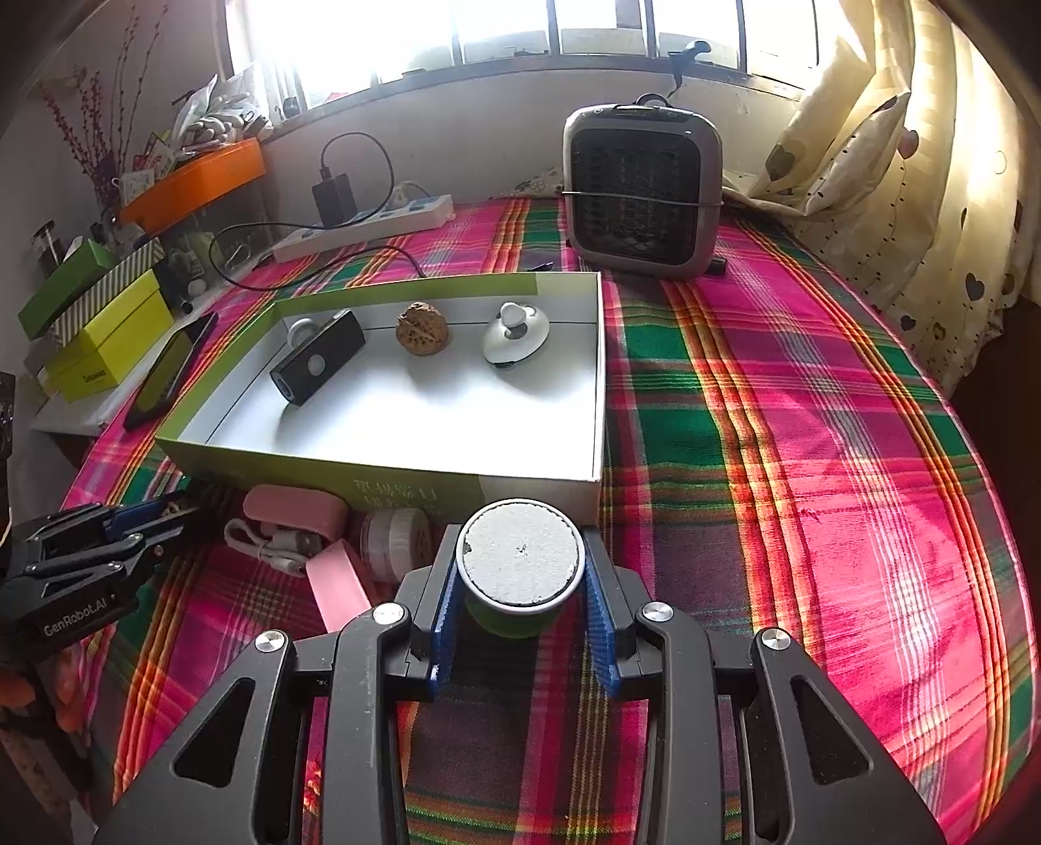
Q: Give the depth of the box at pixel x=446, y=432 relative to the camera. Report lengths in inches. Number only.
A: 7.3
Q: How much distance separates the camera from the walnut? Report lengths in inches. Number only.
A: 8.5
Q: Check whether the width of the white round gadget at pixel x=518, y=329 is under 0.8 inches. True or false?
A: false
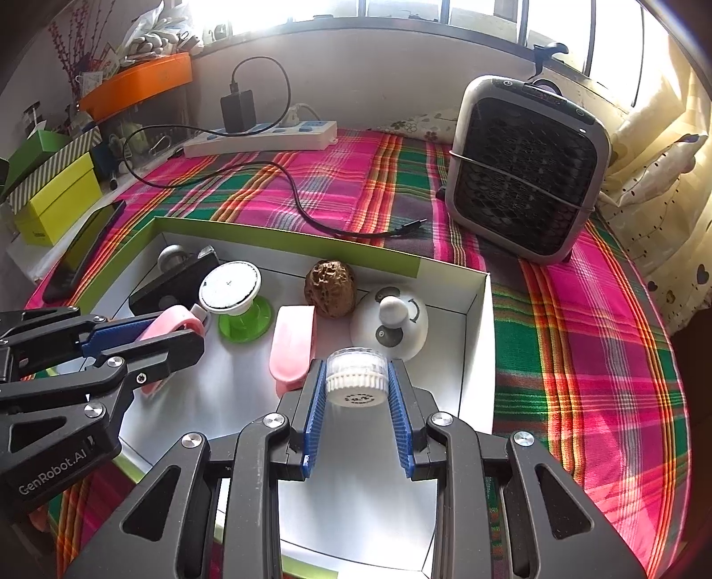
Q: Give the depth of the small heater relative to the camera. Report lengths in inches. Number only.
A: 5.3
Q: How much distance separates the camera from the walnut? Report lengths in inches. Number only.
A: 5.3
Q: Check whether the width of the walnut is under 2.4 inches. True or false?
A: true
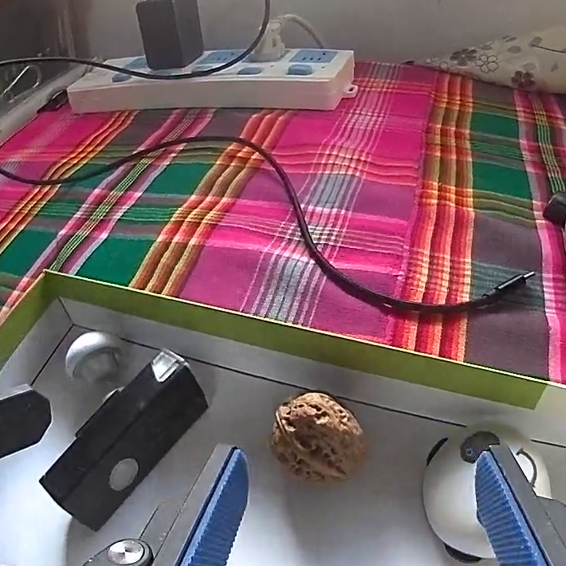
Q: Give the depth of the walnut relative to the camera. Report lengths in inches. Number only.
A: 5.7
